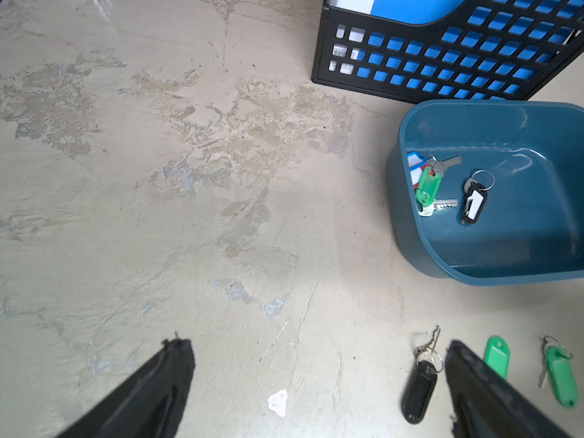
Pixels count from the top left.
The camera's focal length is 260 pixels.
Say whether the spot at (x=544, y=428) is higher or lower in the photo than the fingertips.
In the photo, the spot at (x=544, y=428) appears lower than the fingertips.
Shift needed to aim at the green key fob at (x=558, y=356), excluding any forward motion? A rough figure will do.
9 in to the right and 6 in down, then it's aligned.
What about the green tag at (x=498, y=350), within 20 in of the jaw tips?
yes
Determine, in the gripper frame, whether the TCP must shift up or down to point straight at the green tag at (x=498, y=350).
To aim directly at the green tag at (x=498, y=350), the end effector must shift, in its own frame, down.
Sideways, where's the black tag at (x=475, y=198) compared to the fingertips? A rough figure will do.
It's 7 in to the right.
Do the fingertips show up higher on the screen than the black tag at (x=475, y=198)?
No.
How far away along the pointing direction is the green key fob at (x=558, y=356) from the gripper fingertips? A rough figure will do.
4 in from the fingertips.
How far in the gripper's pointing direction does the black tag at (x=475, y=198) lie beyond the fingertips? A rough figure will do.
Something like 8 in.
